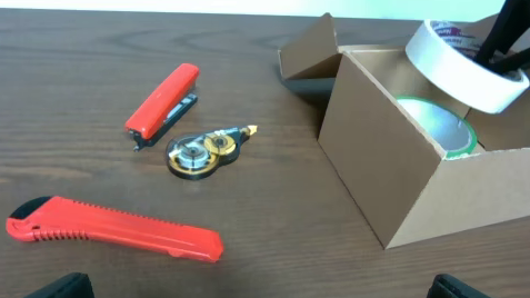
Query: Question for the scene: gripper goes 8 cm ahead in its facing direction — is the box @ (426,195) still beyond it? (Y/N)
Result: Y
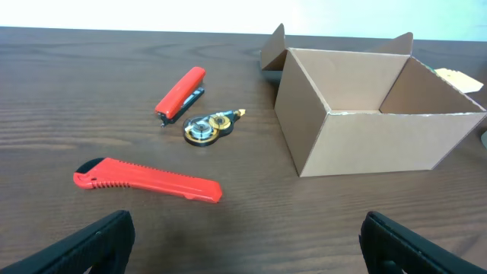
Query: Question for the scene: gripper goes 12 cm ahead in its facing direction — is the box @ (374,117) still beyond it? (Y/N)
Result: Y
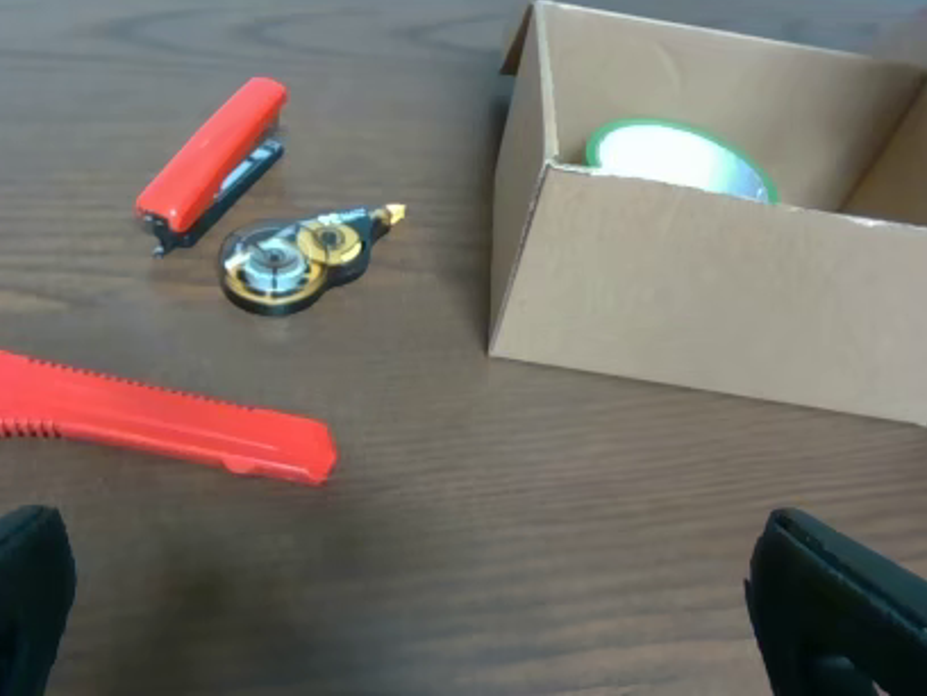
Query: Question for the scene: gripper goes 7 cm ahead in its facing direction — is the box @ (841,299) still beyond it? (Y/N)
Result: Y
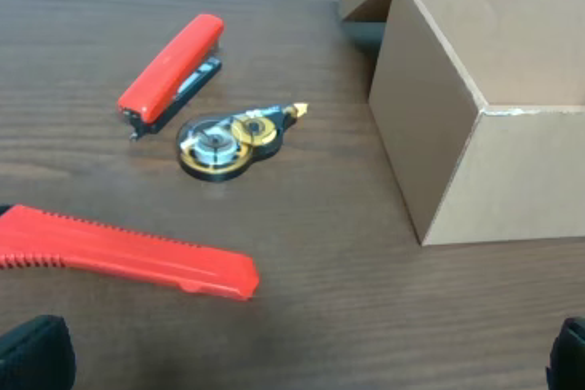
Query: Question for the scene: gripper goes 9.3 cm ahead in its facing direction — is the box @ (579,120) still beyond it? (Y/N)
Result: Y
